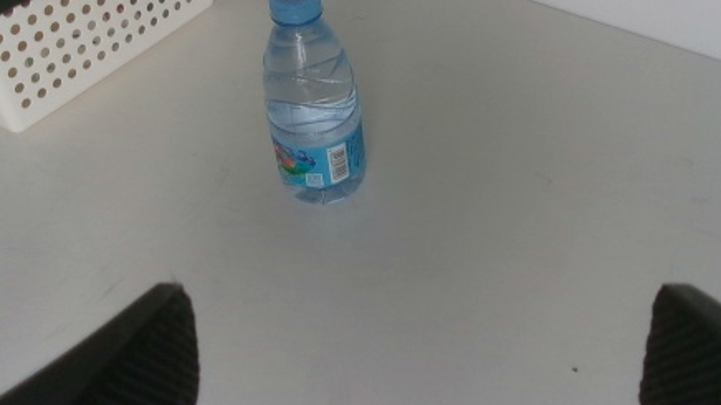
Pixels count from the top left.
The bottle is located 36.4 cm from the end effector's fingertips.
